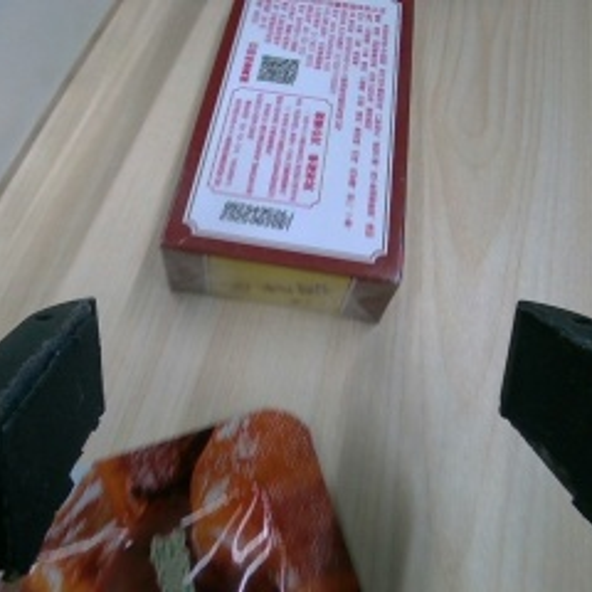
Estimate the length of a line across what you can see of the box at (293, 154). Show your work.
Actual span ≈ 5.7 cm
Opposite edges: (188, 149), (405, 161)
Span in the image = √((405 - 188)² + (161 - 149)²) = 217 px
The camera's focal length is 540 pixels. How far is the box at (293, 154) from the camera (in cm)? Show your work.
Distance = focal length · actual span / span in the image = 540 · 5.7 / 217 = 14.2 cm
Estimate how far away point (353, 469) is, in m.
0.128
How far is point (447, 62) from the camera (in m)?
0.197
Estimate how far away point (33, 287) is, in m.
0.147
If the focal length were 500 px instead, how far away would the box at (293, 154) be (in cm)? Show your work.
Distance = focal length · actual span / span in the image = 500 · 5.7 / 217 = 13.1 cm
